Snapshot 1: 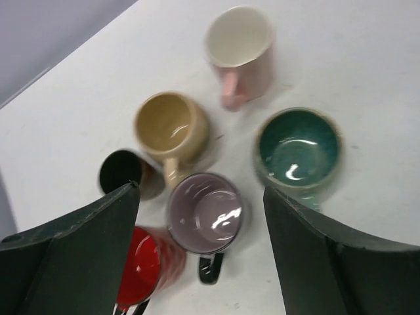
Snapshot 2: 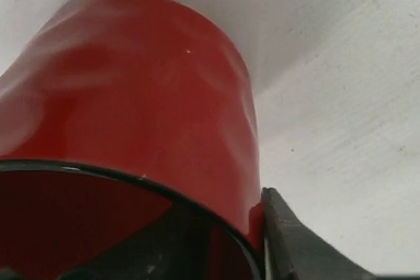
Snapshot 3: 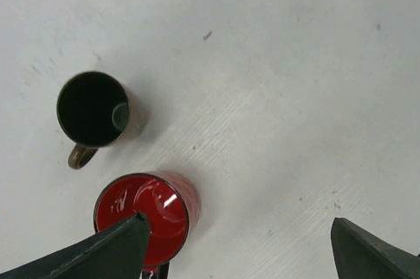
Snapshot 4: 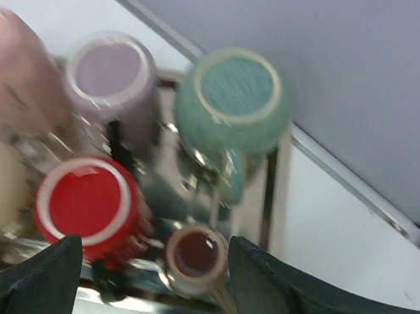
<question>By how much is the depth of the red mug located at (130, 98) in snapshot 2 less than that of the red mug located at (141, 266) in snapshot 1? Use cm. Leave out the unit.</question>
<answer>27.1</answer>
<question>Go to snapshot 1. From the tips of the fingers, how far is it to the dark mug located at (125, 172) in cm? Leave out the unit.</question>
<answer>23.3</answer>
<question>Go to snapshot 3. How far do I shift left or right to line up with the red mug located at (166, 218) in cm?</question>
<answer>left: 9.2</answer>
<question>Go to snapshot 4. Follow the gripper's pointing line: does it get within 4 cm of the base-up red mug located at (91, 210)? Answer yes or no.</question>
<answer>No</answer>
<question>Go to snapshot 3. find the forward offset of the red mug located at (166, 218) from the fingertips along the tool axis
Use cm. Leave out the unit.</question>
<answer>13.5</answer>
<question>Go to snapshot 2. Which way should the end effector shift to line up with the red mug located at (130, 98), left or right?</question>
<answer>left</answer>
